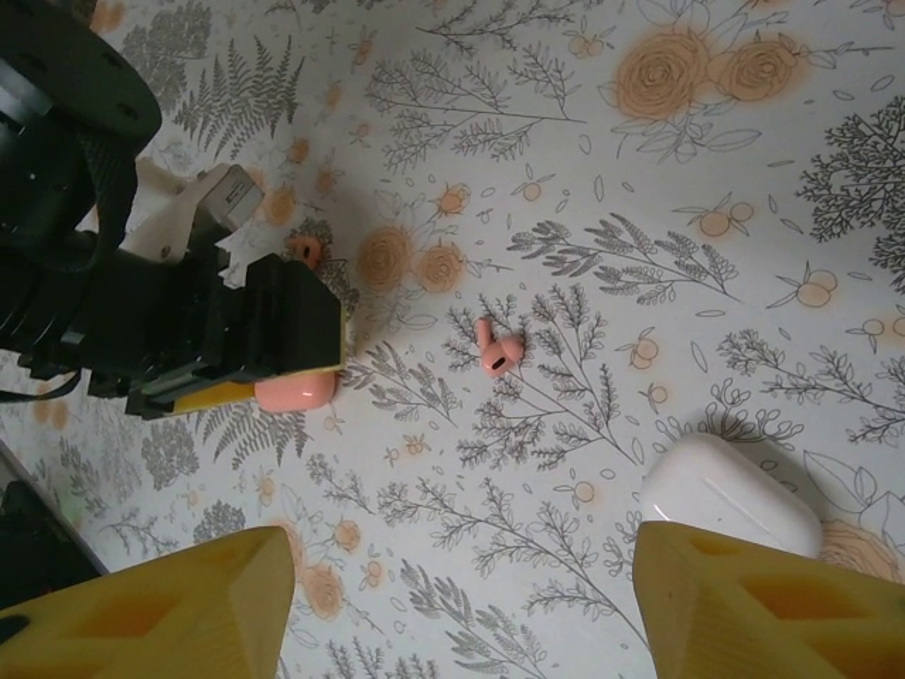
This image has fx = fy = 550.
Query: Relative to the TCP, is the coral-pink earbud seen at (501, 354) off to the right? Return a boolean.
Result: True
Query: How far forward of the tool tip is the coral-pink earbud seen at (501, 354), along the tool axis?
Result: Estimated 16.8 centimeters.
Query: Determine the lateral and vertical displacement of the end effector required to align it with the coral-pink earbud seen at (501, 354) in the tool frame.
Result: Go 2.2 centimeters to the right and 4.7 centimeters down.
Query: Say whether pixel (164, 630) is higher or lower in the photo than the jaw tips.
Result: In the photo, pixel (164, 630) appears lower than the jaw tips.
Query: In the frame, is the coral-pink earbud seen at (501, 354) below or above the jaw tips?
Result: In the frame, the coral-pink earbud seen at (501, 354) is above the jaw tips.
